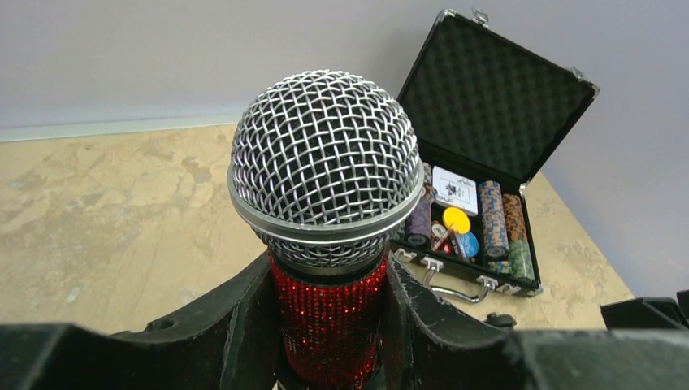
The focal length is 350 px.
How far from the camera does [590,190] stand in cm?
73.4

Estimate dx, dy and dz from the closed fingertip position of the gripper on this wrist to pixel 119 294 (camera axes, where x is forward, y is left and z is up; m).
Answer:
(0.221, 0.239, -0.079)

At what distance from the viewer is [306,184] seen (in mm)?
84

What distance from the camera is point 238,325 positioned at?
7.8 centimetres

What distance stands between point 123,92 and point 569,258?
2.614 feet

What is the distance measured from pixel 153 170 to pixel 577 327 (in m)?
0.703

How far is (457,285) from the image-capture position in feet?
1.753

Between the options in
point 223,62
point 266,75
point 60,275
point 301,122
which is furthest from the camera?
point 266,75

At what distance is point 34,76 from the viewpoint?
1.296 ft

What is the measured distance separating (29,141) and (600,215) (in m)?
0.971

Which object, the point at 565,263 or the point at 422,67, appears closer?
the point at 422,67

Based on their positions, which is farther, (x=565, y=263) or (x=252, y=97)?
(x=565, y=263)

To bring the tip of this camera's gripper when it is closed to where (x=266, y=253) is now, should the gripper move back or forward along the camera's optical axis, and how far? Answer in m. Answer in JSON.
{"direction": "back", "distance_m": 0.020}

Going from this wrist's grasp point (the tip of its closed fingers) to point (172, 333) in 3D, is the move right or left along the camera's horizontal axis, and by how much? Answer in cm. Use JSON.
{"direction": "left", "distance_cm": 2.4}

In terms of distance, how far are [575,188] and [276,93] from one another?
2.762ft

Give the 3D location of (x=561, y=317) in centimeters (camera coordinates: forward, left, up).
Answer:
(58.1, -35.6, -20.0)

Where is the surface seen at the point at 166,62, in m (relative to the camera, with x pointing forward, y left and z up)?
(0.452, 0.239, 0.176)

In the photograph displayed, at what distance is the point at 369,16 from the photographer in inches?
20.83

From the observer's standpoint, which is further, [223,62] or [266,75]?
[266,75]

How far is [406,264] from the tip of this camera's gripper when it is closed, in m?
0.390

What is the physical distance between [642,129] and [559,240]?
250 millimetres

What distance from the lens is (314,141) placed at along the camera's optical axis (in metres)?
0.084

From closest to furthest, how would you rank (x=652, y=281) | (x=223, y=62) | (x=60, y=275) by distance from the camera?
(x=60, y=275)
(x=223, y=62)
(x=652, y=281)

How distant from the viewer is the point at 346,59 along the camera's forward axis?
58.5cm

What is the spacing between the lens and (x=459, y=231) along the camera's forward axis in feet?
1.853

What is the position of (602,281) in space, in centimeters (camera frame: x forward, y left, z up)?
(66.9, -48.9, -16.2)
